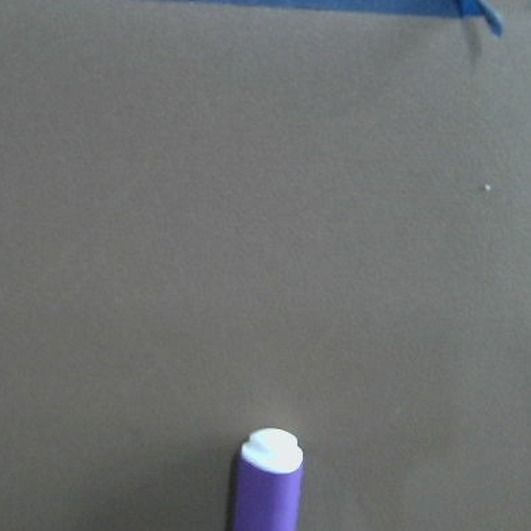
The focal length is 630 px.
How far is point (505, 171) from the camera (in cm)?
16.0
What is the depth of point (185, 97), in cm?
15.5
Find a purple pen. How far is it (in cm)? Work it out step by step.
Location: (272, 455)
Edge pixels: (236, 501), (298, 506)
Size in pixels = √((298 − 236)² + (506 − 501)²) = 62 px
Physical size ≈ 1.6 cm
Distance from the camera = focal length × physical size / size in pixels = 630 × 1.6 / 62 = 16.3 cm
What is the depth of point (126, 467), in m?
0.165
